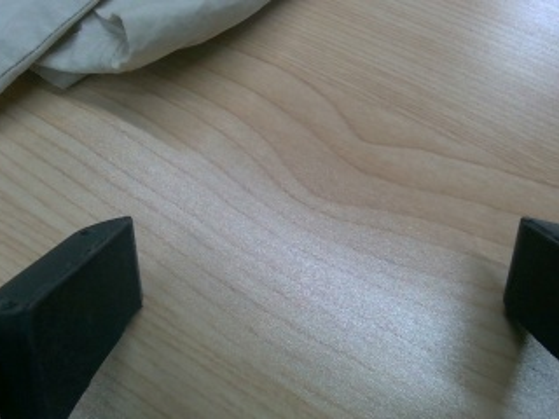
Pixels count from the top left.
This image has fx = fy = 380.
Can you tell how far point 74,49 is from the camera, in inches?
about 4.7 in

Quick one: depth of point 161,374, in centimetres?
about 8.9 cm

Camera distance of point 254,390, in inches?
about 3.4 in

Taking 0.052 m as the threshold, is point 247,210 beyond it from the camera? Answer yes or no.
yes

